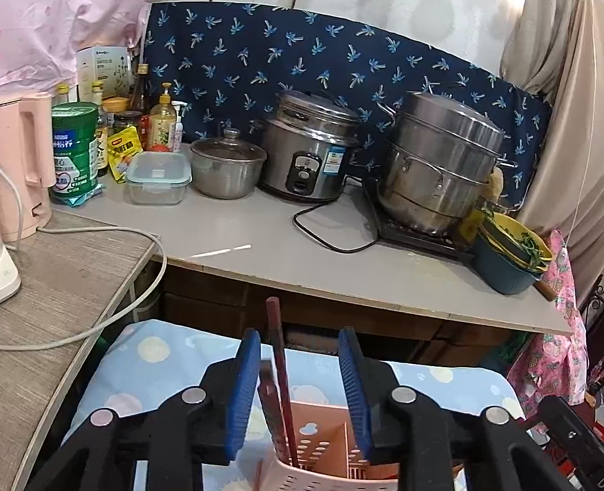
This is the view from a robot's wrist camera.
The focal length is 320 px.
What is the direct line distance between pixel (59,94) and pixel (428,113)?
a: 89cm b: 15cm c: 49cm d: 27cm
a
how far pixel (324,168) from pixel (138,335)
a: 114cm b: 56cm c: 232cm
b
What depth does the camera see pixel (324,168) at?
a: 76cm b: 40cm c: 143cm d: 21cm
a
